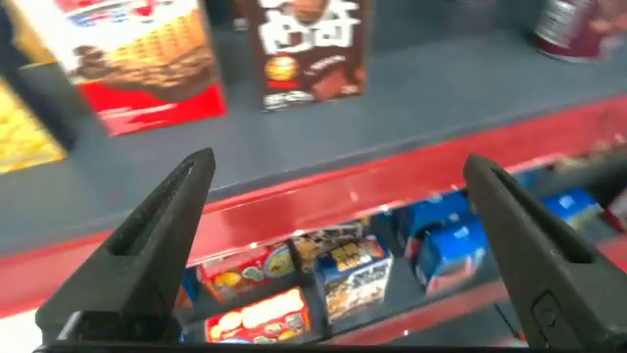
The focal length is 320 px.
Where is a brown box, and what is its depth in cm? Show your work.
Position in the image: (309, 49)
Endpoints: (254, 55), (365, 55)
Size in pixels = 365 - 254 = 111 px
Real size ≈ 8.9 cm
Distance from the camera = focal length * real size / size in pixels = 320 * 8.9 / 111 = 25.7 cm
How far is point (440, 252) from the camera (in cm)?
51.7
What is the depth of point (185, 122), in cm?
27.0
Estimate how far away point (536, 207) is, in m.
0.092
